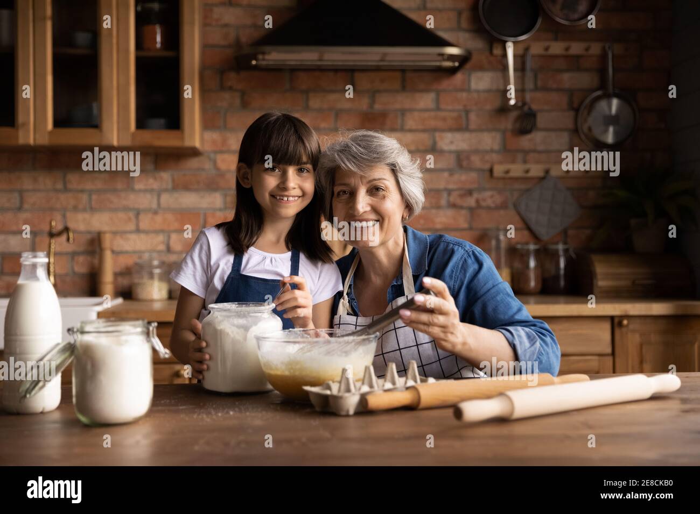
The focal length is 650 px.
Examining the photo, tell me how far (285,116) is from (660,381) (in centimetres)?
103

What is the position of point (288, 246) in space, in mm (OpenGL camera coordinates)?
(-161, 28, -1708)

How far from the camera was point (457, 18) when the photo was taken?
10.00 feet

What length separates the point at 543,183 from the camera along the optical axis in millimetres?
3107

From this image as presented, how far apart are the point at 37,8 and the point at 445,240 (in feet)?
7.09

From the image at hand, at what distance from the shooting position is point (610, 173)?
10.2 feet

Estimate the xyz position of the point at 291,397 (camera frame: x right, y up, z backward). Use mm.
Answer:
(-95, -229, -1061)

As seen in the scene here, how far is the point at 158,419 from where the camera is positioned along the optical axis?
0.96 metres

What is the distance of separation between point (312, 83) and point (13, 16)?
1282mm

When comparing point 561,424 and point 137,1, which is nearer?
point 561,424

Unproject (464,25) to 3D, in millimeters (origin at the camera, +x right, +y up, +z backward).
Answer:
(537, 1088, -3051)

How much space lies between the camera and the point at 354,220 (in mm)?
1445

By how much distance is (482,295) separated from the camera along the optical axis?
4.68 feet

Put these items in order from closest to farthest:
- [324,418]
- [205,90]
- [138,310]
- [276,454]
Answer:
[276,454], [324,418], [138,310], [205,90]

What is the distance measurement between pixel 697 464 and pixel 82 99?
269cm

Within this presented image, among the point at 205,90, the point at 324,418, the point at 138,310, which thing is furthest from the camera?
the point at 205,90

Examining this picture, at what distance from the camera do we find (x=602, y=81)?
3104mm

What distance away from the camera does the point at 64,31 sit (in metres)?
2.76

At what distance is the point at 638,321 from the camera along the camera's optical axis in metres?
2.56

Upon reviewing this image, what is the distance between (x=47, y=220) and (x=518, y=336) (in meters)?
2.47

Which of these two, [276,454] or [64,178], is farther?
[64,178]

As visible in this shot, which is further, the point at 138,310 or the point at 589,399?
the point at 138,310

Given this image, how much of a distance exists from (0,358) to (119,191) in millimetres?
918
